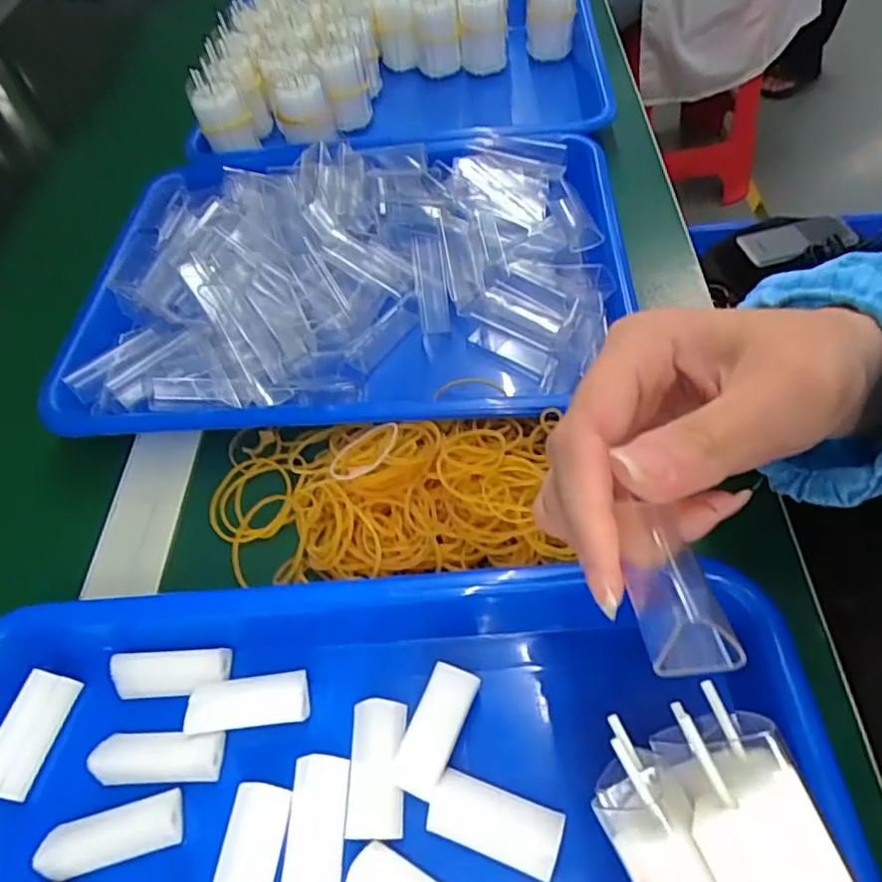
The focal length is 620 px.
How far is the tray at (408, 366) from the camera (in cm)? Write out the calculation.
Endpoints: (67, 336), (635, 294)
True size ≈ 35.3 cm
Size in the image = √((635 − 67)² + (336 − 294)²) = 570 px
Distance from the camera = focal length × true size / size in the image = 620 × 35.3 / 570 = 38.4 cm
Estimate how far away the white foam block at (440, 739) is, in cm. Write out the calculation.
Endpoints: (459, 668), (408, 792)
True size ≈ 5.1 cm
Size in the image = √((459 − 408)² + (792 − 668)²) = 134 px
Distance from the camera = focal length × true size / size in the image = 620 × 5.1 / 134 = 23.6 cm
